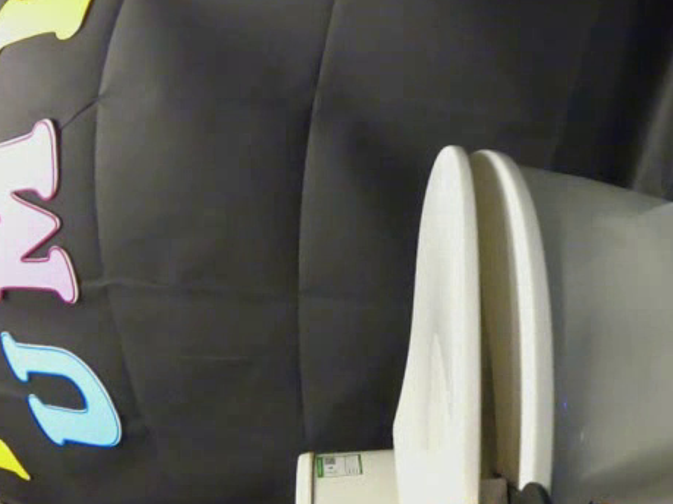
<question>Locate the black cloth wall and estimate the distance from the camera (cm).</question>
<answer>[286, 208], 73 cm</answer>
